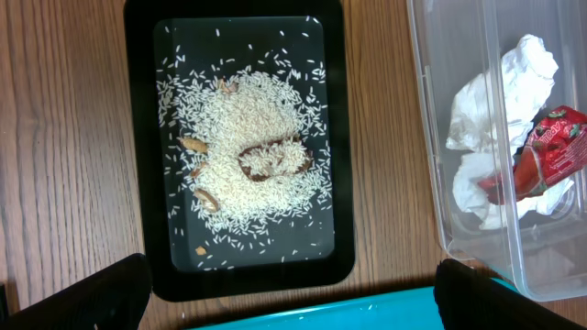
[request] How much reach is still needed along the approach axis to get level with the red wrapper @ 553,159, in cm?
[reply] Estimated 20.4 cm.
[request] In the left-right direction, how far is the red wrapper @ 553,159 from the fingers, in cm?
[reply] It comes to 26.5 cm to the right.
[request] Need the left-right offset of the black tray @ 182,283 wrt the fingertips. Use cm.
[reply] Something like 11.2 cm to the left.
[request] What's the approach distance from the fingertips to the black tray @ 182,283, in cm?
[reply] 14.2 cm.
[request] how far up or down should you move the gripper, in its own frame, to line up on the black tray @ 182,283, in cm?
[reply] Estimate: 16.2 cm down.
